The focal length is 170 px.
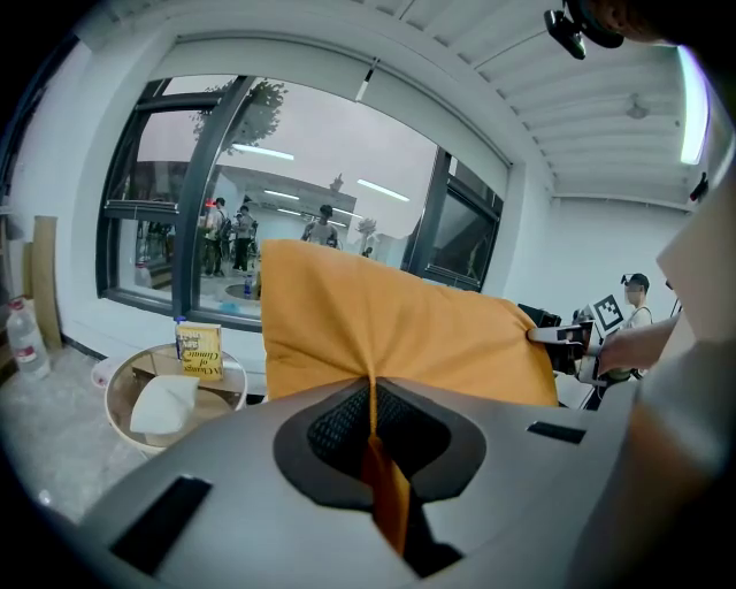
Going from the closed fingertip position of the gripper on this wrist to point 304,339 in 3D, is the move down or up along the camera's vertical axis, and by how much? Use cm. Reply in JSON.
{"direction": "up", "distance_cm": 2.3}

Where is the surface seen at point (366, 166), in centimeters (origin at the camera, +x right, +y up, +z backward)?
(-1.6, 92.2, -109.4)

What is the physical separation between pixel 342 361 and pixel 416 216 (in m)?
1.480

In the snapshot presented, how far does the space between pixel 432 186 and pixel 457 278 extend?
0.841 m

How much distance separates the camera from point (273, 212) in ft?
3.337

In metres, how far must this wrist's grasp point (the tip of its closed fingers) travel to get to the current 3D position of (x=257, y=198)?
1.302

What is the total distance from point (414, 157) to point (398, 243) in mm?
734

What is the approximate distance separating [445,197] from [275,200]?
128.3cm

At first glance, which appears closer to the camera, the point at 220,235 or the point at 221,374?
the point at 221,374

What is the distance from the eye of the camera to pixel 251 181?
0.885m

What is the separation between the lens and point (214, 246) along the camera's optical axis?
911mm

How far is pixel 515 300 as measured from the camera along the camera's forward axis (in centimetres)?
159.7

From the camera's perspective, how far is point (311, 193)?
1.061m

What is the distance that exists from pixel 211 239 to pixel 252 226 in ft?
0.967

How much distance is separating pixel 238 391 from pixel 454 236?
71.58 inches

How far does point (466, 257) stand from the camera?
5.125 ft

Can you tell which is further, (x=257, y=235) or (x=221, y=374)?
(x=257, y=235)

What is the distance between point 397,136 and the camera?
106.0 cm

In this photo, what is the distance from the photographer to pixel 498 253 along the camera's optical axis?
5.003ft

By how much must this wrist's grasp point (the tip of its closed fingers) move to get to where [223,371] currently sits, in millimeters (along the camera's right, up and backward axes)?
(-618, -275, -462)

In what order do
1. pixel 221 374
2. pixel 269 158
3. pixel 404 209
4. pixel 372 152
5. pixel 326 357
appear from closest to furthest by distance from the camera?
pixel 326 357, pixel 221 374, pixel 269 158, pixel 372 152, pixel 404 209

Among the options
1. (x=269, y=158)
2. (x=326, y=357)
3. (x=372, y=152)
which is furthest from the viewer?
(x=372, y=152)

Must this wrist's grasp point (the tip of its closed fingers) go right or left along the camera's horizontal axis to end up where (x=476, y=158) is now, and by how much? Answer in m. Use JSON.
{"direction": "right", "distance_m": 0.971}

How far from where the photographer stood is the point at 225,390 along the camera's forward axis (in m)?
0.493

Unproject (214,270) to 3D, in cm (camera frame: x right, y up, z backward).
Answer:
(-106.7, 15.6, -96.8)

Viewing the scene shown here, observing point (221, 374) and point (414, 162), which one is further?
point (414, 162)

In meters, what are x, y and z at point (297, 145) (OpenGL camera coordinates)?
(-0.469, 0.978, -0.893)
